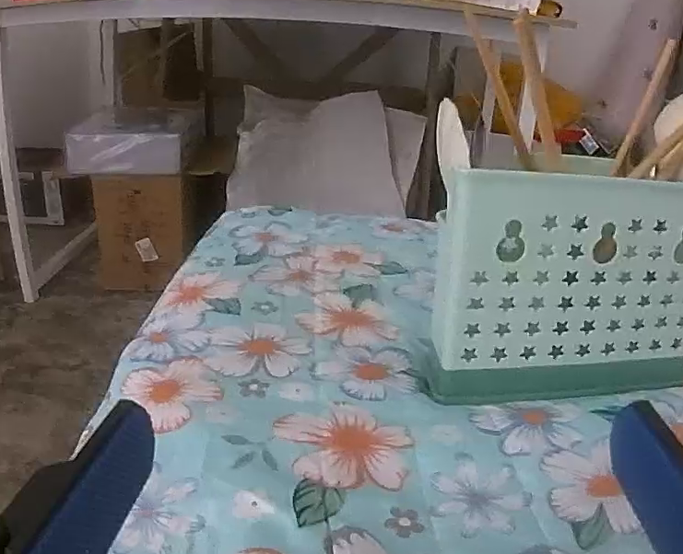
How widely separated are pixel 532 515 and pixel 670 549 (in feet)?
0.596

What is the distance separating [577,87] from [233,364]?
83.76 inches

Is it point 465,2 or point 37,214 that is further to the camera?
point 37,214

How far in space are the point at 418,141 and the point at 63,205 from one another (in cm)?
108.7

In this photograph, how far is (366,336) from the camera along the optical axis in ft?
1.237

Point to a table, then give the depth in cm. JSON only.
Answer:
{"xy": [337, 463], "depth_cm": 26.7}

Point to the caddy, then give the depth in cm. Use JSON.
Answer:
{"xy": [570, 279], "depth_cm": 30.5}

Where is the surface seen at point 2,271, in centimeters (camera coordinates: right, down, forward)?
(-91.1, -0.8, 133.1)

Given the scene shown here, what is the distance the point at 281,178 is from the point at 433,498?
1227mm

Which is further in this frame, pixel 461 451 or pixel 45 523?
pixel 461 451

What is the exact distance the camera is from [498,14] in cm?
81.6

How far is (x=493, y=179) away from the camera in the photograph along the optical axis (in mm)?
279

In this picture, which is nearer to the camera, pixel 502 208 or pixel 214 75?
pixel 502 208

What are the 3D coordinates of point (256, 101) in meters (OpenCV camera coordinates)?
(-0.237, -0.481, 1.505)

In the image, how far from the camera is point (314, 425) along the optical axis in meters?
0.290

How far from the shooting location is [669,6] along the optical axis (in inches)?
69.03

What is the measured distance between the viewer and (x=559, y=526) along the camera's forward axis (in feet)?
0.766

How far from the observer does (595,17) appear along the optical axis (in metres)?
1.887

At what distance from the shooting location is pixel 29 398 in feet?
3.150
